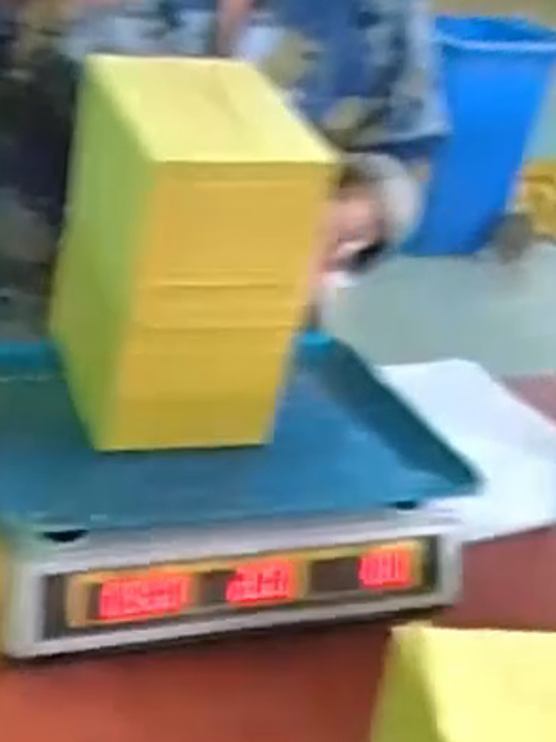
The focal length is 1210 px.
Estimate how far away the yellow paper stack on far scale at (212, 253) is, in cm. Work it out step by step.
Edge pixels: (217, 59), (166, 448)
True size ~ 26.3 cm
Size in the image = sqrt((217 - 166)**2 + (448 - 59)**2) = 392 px
Depth = focal length * true size / size in the image = 1210 * 26.3 / 392 = 81.2 cm
